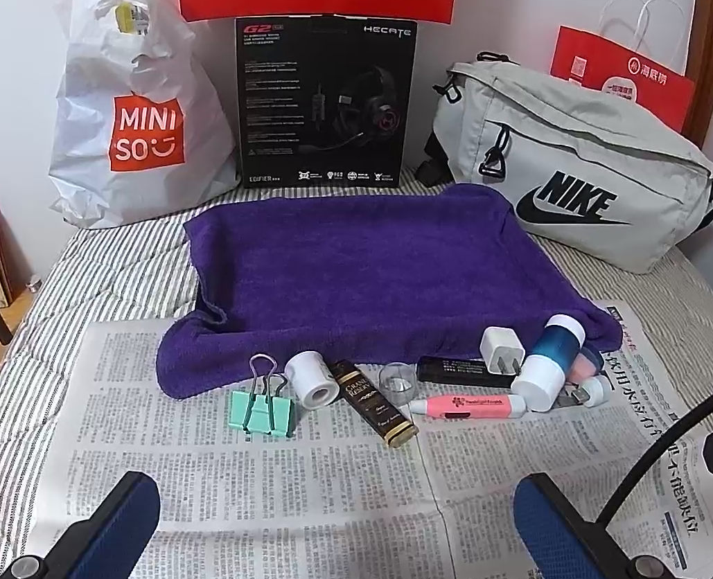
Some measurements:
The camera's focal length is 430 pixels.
Determine whether the point at column 147, row 303 is positioned at a distance of less than 18 cm from the camera. Return a boolean. false
The point at column 274, row 217 is less than 60 cm from camera, true? Return a boolean. true
Work out how far the point at column 626, row 455 is from the point at column 147, row 303. In centimeters, please. Roughly is fine. approx 44 cm
How far away does the point at column 466, row 262 sit from the point where this was shot (centimeters)? Roughly is fine. Its depth is about 44 cm.
Pick the farther one: the point at column 626, row 455 or the point at column 418, row 24. Looks like the point at column 418, row 24.
What's the range from the camera to the point at column 360, row 242 (centimeters)? Roughly is fine. Maybe 46 cm.
How far from the point at column 466, row 262 is the point at column 418, row 24 (centimeters)? Roughly is fine. It comes to 36 cm.
